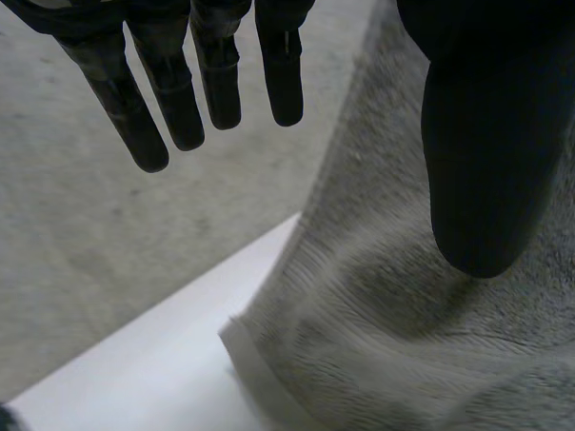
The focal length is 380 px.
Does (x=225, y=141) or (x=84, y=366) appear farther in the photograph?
(x=225, y=141)

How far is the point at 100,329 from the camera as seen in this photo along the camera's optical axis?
0.519m

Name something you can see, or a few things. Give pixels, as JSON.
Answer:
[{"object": "towel", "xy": [387, 344]}]

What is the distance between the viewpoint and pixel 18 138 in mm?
486

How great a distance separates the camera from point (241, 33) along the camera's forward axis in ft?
2.403

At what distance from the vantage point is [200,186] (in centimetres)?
64.1

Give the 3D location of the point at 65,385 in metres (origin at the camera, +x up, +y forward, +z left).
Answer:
(-0.191, 0.409, 0.249)

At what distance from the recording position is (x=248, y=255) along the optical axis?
1.976 ft

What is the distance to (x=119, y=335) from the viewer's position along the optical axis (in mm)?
505

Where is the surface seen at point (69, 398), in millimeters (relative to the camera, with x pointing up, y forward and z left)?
(-184, 367, 220)

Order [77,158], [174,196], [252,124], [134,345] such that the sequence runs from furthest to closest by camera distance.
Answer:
[252,124] > [174,196] > [77,158] > [134,345]

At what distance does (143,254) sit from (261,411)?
1.343 feet

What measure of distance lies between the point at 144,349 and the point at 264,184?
0.398 metres

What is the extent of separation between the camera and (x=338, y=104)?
0.884 meters

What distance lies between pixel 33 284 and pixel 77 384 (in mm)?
162

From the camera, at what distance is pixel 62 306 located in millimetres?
494

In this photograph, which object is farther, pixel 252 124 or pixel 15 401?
pixel 252 124

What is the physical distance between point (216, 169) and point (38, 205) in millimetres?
277
